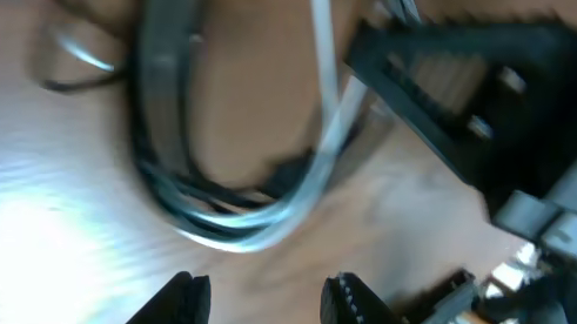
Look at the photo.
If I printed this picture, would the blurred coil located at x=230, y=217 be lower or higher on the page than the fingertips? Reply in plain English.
The blurred coil located at x=230, y=217 is higher in the picture.
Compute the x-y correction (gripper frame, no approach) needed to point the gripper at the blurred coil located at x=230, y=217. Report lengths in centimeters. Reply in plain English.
The sideways and vertical offset from the gripper's axis to the blurred coil located at x=230, y=217 is 2.7 cm left and 9.2 cm down.
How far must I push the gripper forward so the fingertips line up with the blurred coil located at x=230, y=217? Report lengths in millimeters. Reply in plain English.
Ignoring sideways offset, the blurred coil located at x=230, y=217 is ahead of the fingertips along the approach axis by 167 mm.
